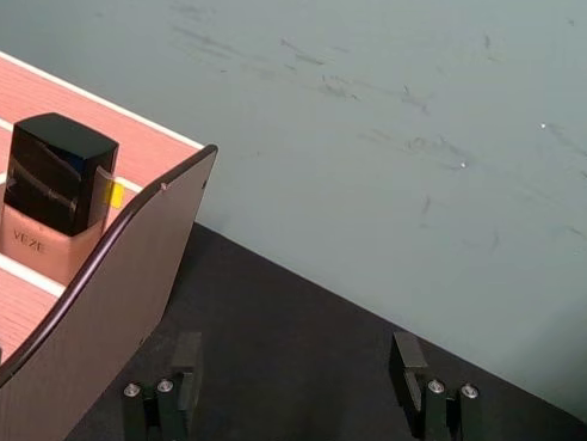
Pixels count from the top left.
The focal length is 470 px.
(1) What distance is the black-capped bottle at 55,197 from the camera at?
Solution: Maybe 0.196 m.
(2) Can you see whether pixel 230,371 or pixel 399,206 is farther from the camera?
Solution: Pixel 399,206, it's more distant.
(3) Could you work out the distance between the black-capped bottle at 55,197 and pixel 407,6?
Solution: Straight line: 0.284 m.
